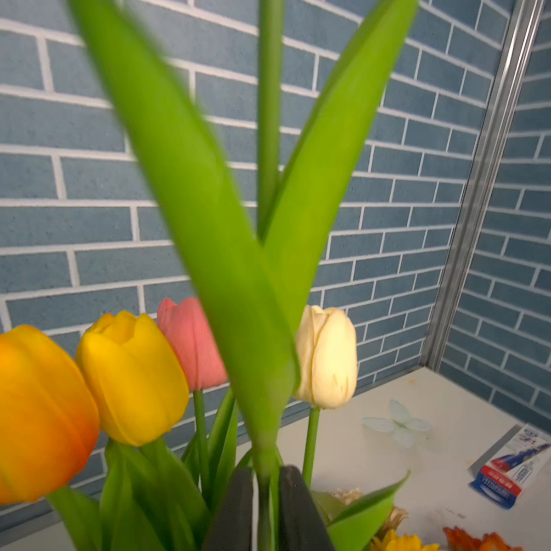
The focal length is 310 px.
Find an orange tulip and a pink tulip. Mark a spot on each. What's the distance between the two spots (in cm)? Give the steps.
Orange tulip: pixel (18, 408), depth ≈ 8.3 cm
Pink tulip: pixel (183, 324), depth ≈ 13.2 cm
Difference in the image plane ≈ 3.5 cm
Depth difference = 13.2 − 8.3 = 4.9 cm
Distance = √(difference in the image plane² + depth difference²) = √(3.5² + 4.9²) = 6.0 cm
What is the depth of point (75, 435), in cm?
9.3
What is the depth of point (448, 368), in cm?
72.2
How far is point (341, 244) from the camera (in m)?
0.486
